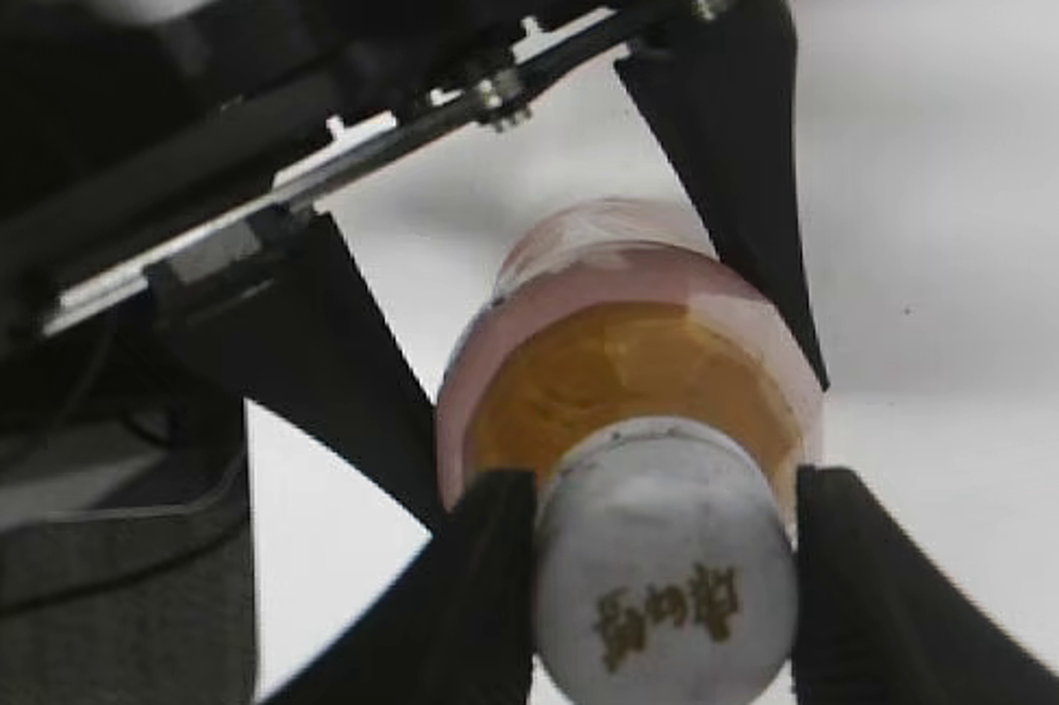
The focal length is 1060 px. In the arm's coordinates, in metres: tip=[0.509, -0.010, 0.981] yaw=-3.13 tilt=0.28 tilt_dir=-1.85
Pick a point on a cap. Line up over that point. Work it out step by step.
Cap: at (664, 597)
Spot straight below the gripper: (668, 552)
Error right in the picture ≈ -0.002 m
Error up in the picture ≈ 0.002 m
Picture right, in the arm's axes = (cos(yaw), sin(yaw)) = (cos(-3.13), sin(-3.13)) = (-1.000, -0.012)
Picture up, in the arm's axes = (-sin(yaw), cos(yaw)) = (0.012, -1.000)
Move = error right * picture right + error up * picture up = -0.002 * (-1.000, -0.012) + 0.002 * (0.012, -1.000) = (0.002, -0.002) m
New position = tip + move = (0.509, -0.010) + (0.002, -0.002) = (0.511, -0.012) m
Distance to move = sqrt(0.002^2 + (-0.002)^2) = 0.003 m
Already lined up (within 0.02 m)? 0.003 < 0.02, so yes
